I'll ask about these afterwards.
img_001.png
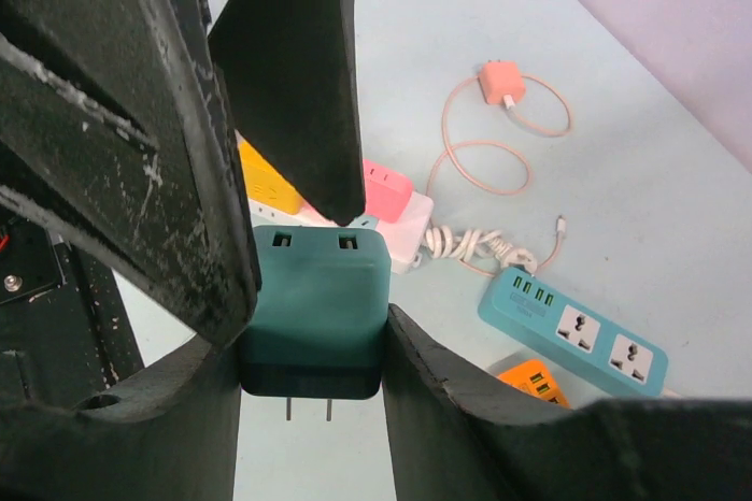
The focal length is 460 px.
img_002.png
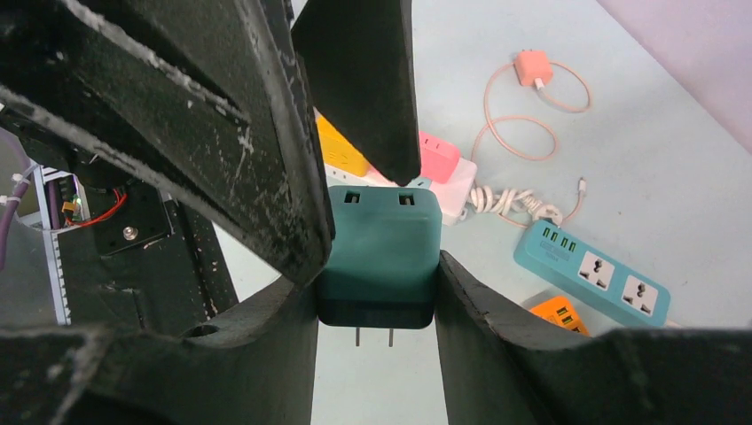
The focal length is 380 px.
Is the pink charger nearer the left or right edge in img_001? Right
